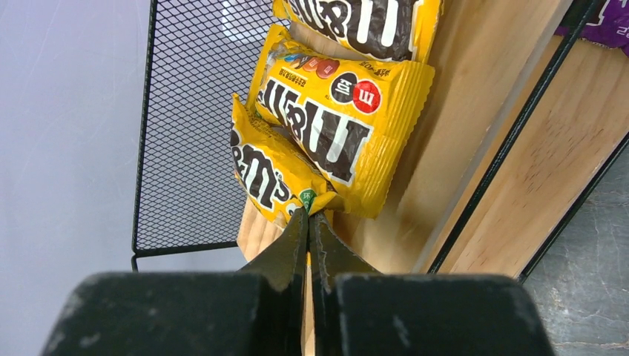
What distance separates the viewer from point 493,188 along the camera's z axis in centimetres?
25.3

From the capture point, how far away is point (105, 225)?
18.77 inches

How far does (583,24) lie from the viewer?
9.8 centimetres

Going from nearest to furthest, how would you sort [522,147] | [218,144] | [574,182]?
[574,182] → [522,147] → [218,144]

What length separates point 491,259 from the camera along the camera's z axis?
0.26 meters

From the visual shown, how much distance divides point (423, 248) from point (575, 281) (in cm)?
17.3

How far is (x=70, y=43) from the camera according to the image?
16.16 inches

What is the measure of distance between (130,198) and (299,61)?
1.447ft

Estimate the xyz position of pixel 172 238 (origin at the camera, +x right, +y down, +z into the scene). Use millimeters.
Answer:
(-111, 47, 253)

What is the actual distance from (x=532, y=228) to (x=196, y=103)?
1.562 ft

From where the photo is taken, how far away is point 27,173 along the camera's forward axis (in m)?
0.41

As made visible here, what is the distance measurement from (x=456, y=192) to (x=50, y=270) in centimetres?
55.1

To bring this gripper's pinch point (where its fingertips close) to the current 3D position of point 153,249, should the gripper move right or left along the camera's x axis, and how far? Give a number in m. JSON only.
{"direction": "left", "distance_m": 0.123}

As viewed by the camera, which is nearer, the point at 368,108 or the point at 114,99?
the point at 368,108

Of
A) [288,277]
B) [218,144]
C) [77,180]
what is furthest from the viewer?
[218,144]

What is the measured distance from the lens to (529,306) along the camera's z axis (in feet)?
0.11

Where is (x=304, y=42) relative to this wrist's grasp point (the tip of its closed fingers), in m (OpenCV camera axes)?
(-0.003, -0.090, 0.023)

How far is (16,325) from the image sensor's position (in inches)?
17.31

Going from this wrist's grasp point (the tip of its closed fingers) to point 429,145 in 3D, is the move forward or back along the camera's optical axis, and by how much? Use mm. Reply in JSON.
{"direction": "back", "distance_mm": 24}

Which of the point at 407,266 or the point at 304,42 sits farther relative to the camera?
the point at 304,42

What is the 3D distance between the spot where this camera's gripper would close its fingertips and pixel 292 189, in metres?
0.01

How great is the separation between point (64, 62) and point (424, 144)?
19.01 inches

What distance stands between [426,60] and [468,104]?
22 mm

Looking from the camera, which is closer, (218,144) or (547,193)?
(547,193)

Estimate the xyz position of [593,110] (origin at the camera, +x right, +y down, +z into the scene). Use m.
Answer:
(0.179, -0.044, 0.203)

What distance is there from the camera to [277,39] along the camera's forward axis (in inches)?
7.29

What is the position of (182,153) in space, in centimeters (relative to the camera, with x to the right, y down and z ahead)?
(-21.2, -4.2, 51.9)
